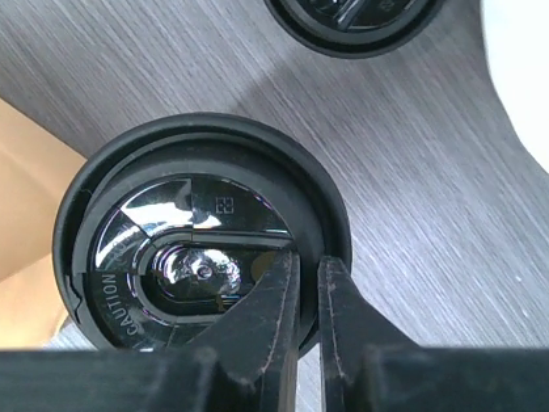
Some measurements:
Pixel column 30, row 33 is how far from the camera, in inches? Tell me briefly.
About 11 inches from the camera.

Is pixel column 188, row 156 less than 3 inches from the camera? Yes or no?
No

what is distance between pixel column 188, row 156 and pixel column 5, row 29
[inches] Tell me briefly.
My estimate is 8 inches.

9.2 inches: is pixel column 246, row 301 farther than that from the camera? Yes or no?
No

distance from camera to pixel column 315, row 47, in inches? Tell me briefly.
Somewhere near 9 inches.

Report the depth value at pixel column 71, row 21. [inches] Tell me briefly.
Pixel column 71, row 21 sits about 11 inches away.

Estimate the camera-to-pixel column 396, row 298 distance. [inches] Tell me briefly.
11 inches, roughly.

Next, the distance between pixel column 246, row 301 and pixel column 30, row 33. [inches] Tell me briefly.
Roughly 10 inches in a straight line.

